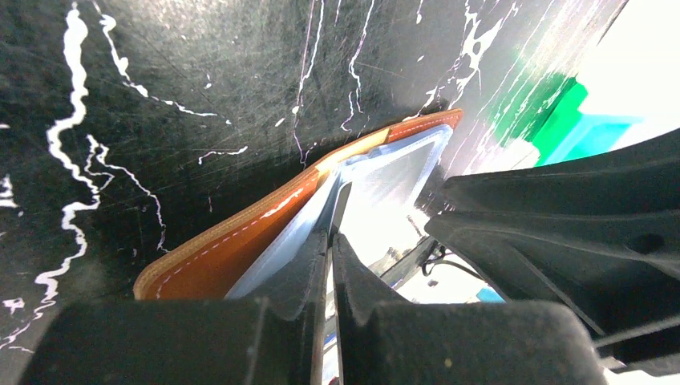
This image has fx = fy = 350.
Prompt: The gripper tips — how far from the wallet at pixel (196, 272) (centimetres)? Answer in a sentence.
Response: The wallet at pixel (196, 272) sits 6.6cm from the gripper's fingertips.

